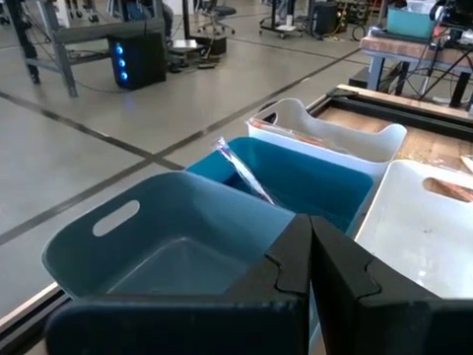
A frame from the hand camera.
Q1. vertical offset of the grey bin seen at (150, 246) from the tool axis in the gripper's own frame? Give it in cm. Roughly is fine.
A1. Down: 12cm

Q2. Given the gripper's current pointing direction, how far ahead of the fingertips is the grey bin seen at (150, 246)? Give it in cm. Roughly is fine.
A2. 18cm

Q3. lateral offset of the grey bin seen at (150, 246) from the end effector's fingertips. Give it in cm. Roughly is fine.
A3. Left: 14cm

